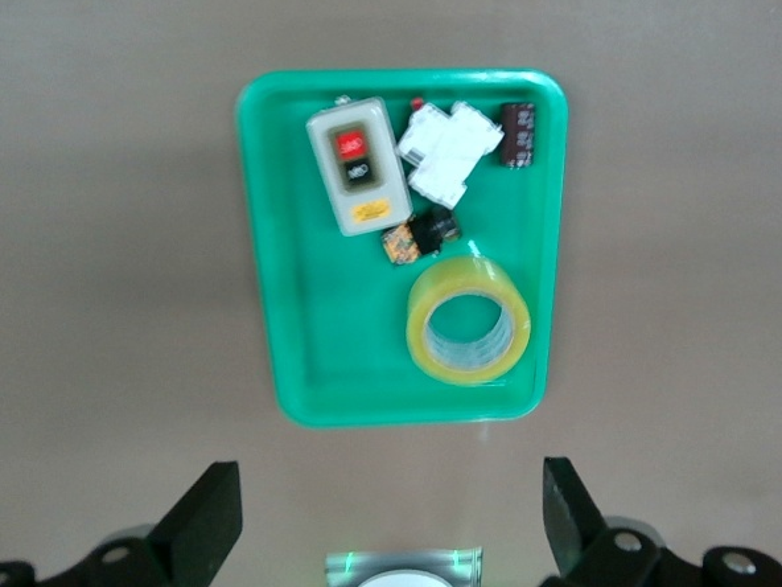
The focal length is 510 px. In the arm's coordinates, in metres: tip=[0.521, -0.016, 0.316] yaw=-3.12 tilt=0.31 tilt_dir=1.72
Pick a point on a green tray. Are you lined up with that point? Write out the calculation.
Green tray: at (333, 292)
Where the gripper would land: (399, 222)
Error right in the picture ≈ -0.065 m
Error up in the picture ≈ -0.081 m
Picture right, in the arm's axes = (cos(yaw), sin(yaw)) = (cos(-3.12), sin(-3.12)) = (-1.000, -0.022)
Picture up, in the arm's axes = (-sin(yaw), cos(yaw)) = (0.022, -1.000)
Move = error right × picture right + error up × picture up = -0.065 × (-1.000, -0.022) + (-0.081) × (0.022, -1.000) = (0.063, 0.082) m
Target = tip + move = (0.521, -0.016) + (0.063, 0.082) = (0.584, 0.066) m
Distance to move = √(0.063² + 0.082²) = 0.103 m
Lined up (within 0.02 m)? 0.103 ≥ 0.02, so no
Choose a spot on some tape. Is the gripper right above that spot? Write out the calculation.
Tape: at (485, 358)
Where the gripper would land: (399, 222)
Error right in the picture ≈ 0.076 m
Error up in the picture ≈ -0.140 m
Picture right, in the arm's axes = (cos(yaw), sin(yaw)) = (cos(-3.12), sin(-3.12)) = (-1.000, -0.022)
Picture up, in the arm's axes = (-sin(yaw), cos(yaw)) = (0.022, -1.000)
Move = error right × picture right + error up × picture up = 0.076 × (-1.000, -0.022) + (-0.140) × (0.022, -1.000) = (-0.079, 0.138) m
Target = tip + move = (0.521, -0.016) + (-0.079, 0.138) = (0.442, 0.122) m
Distance to move = √((-0.079)² + 0.138²) = 0.159 m
Lined up (within 0.02 m)? 0.159 ≥ 0.02, so no
